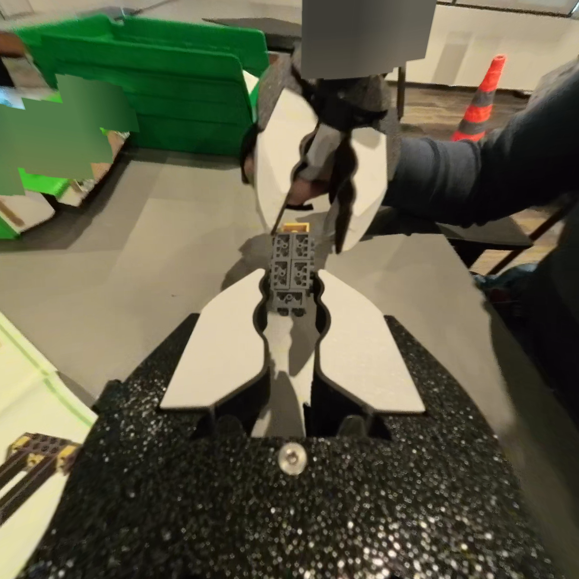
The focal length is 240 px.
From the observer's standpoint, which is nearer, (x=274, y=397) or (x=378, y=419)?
(x=378, y=419)

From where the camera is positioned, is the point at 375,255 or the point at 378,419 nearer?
the point at 378,419

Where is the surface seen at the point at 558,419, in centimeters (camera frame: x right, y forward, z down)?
(20.9, 18.8, 10.1)

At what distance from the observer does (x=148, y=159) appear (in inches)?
15.04

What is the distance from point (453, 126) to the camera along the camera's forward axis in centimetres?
249.8

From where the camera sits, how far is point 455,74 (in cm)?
321.6

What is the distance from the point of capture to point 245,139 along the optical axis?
0.546ft

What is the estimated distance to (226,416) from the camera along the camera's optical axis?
60 millimetres

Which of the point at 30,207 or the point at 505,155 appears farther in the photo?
the point at 505,155

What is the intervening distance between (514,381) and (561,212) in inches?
40.53

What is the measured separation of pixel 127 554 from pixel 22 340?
239mm

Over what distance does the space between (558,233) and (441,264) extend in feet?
6.377

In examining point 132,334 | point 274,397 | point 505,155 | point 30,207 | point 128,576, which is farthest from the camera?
point 505,155

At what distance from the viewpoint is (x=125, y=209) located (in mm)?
304

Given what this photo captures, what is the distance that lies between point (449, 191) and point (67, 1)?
4502 millimetres

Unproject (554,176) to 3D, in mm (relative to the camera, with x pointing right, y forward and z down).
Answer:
(280, 257, -119)

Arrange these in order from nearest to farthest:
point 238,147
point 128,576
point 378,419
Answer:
point 128,576 → point 378,419 → point 238,147

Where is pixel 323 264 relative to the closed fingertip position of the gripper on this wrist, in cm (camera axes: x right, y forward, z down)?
(3.8, 12.8, -1.9)

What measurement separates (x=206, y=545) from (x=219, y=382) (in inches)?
1.34

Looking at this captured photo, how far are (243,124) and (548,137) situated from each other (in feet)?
1.176

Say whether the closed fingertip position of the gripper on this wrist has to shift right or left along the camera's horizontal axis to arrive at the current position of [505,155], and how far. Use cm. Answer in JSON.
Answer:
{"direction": "right", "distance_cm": 24.4}

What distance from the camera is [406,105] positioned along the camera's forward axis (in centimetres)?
282.0

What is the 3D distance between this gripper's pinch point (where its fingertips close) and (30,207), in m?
0.302

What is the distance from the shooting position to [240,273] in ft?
0.835

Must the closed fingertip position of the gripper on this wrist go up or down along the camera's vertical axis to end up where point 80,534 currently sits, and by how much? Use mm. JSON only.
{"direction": "down", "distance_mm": 52}

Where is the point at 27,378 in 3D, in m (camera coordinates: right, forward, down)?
(-0.189, 0.175, 0.064)

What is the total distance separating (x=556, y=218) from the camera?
0.844 meters
